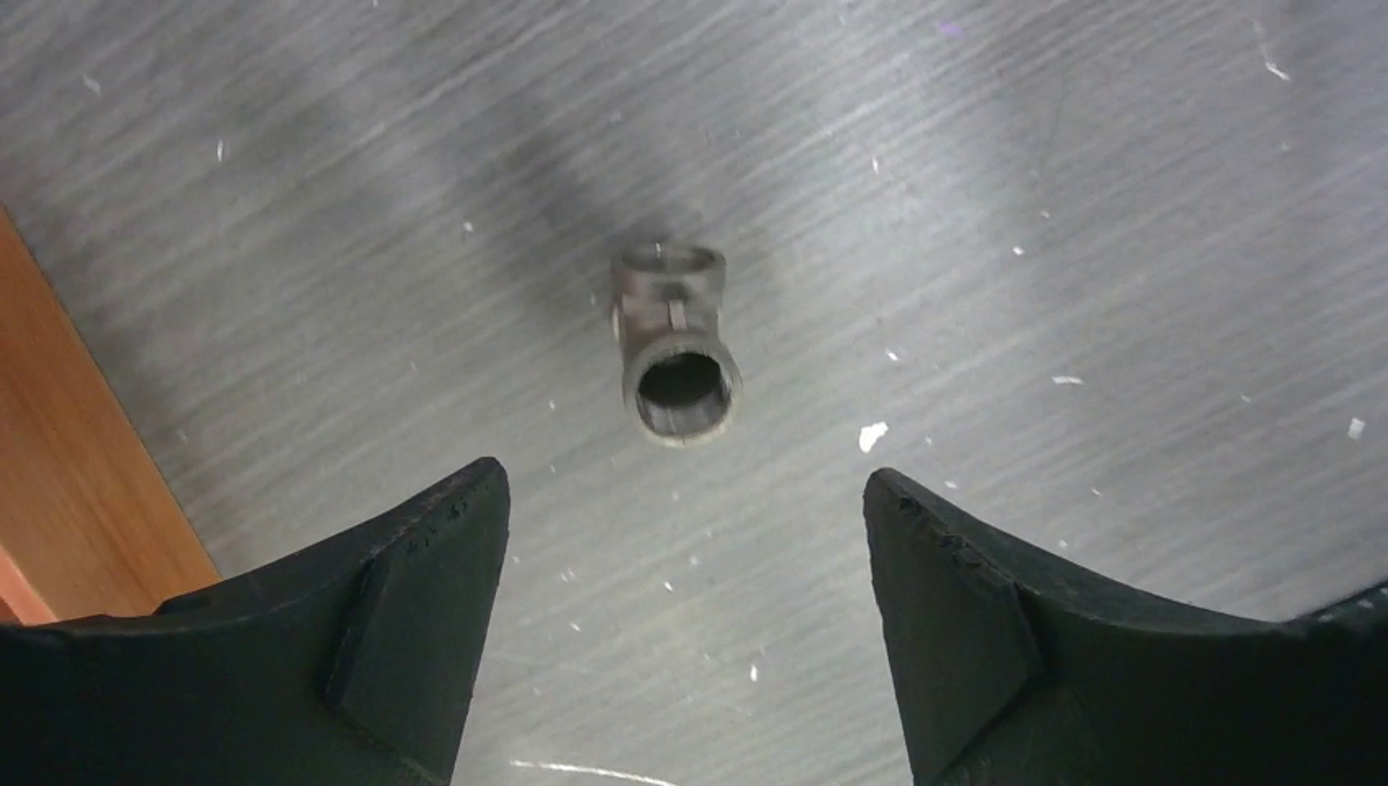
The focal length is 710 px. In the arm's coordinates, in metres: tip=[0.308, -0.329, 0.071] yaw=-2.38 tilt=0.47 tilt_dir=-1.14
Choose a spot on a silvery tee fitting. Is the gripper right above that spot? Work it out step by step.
Silvery tee fitting: pixel (681, 380)
Going straight down, the gripper lands at: (652, 380)
Gap right in the image ≈ 0.002 m
Gap up in the image ≈ 0.016 m
Image right, in the arm's axes = (cos(yaw), sin(yaw)) = (cos(-2.38), sin(-2.38)) = (-0.724, -0.690)
Image up, in the arm's axes = (-sin(yaw), cos(yaw)) = (0.690, -0.724)
Move = gap right × image right + gap up × image up = 0.002 × (-0.724, -0.690) + 0.016 × (0.690, -0.724) = (0.010, -0.013) m
New position = tip + move = (0.308, -0.329) + (0.010, -0.013) = (0.318, -0.342) m
Distance to move = √(0.010² + (-0.013)²) = 0.016 m
Lined up (within 0.02 m)? 0.016 < 0.02, so yes
